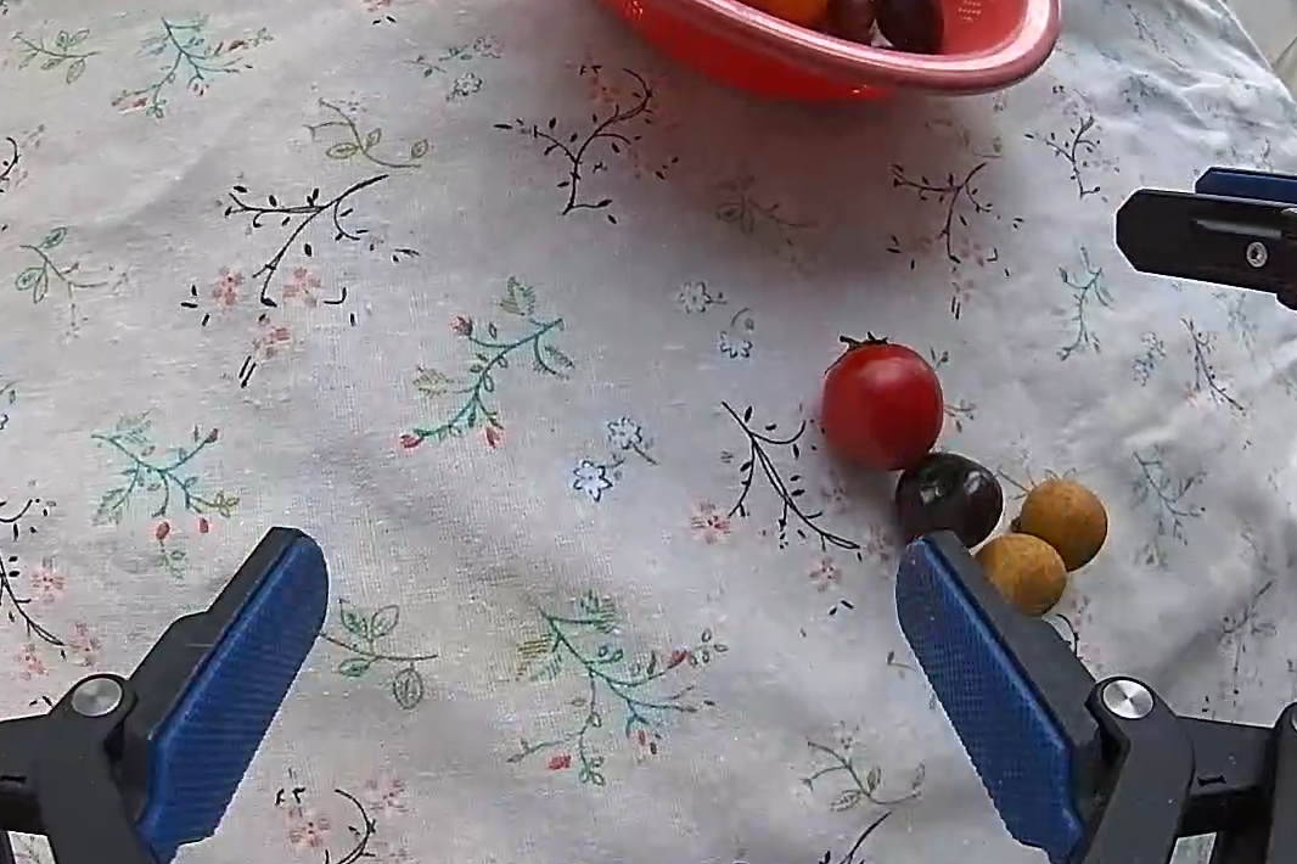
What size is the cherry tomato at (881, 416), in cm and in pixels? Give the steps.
True span ≈ 3.1 cm
Opposite edges: (875, 466), (891, 342)
Span in pixels = √((891 - 875)² + (466 - 342)²) = 125 px
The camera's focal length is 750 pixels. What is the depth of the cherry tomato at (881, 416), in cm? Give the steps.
Depth = focal length · true span / span in pixels = 750 · 3.1 / 125 = 18.6 cm
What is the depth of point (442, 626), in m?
0.153
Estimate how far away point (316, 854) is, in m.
0.128
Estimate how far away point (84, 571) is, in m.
0.139
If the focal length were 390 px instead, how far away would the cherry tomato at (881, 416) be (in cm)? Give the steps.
Depth = focal length · true span / span in pixels = 390 · 3.1 / 125 = 9.7 cm
